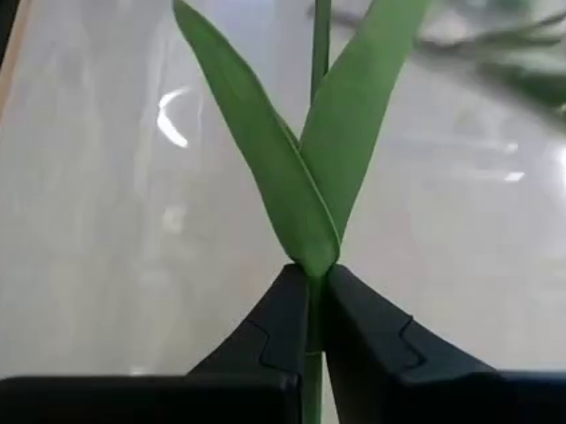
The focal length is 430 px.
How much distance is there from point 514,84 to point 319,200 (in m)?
0.305

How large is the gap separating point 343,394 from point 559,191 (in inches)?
11.41

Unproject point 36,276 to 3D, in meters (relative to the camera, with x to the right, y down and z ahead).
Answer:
(-0.111, 0.029, 0.194)

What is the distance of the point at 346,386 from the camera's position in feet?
0.269

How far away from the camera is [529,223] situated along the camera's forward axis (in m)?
0.284

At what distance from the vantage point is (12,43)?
23.9cm

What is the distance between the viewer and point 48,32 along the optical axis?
247 millimetres

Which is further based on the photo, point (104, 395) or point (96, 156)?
point (96, 156)

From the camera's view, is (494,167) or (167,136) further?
(494,167)

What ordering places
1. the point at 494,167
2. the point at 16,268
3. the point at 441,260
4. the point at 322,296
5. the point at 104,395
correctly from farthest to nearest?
the point at 494,167 > the point at 441,260 > the point at 16,268 > the point at 322,296 > the point at 104,395

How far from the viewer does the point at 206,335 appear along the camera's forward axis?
203 millimetres

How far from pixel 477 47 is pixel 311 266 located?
31.9 centimetres

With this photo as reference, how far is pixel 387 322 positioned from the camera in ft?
0.244

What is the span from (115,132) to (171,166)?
0.116ft

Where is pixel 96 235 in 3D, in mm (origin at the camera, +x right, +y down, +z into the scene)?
(-90, 11, 208)

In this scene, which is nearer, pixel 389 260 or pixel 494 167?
pixel 389 260

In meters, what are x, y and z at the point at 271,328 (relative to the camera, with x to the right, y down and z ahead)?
(-0.002, 0.019, 0.071)

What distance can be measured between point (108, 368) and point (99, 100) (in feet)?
0.465

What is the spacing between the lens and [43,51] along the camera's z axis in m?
0.241

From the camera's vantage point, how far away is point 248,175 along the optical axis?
0.244 meters

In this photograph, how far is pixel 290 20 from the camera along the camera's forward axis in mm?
302

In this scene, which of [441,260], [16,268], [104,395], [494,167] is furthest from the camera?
[494,167]

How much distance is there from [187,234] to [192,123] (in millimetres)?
68
